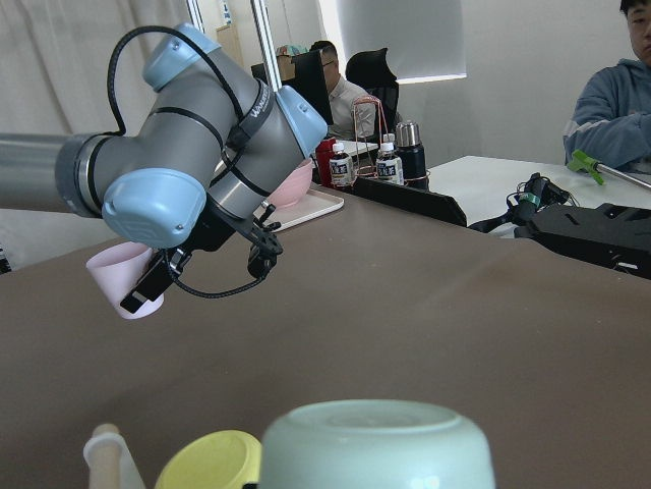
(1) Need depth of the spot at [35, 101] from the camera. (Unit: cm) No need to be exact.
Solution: Its depth is about 150cm.
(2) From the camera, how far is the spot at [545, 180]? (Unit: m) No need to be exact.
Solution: Depth: 0.99m.
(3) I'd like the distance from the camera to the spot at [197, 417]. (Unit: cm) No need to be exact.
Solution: It's about 52cm away.
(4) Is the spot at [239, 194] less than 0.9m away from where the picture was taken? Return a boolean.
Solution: true
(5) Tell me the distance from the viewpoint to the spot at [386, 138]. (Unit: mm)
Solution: Estimated at 1186mm.
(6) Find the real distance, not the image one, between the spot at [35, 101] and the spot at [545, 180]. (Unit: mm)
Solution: 1522mm or so.
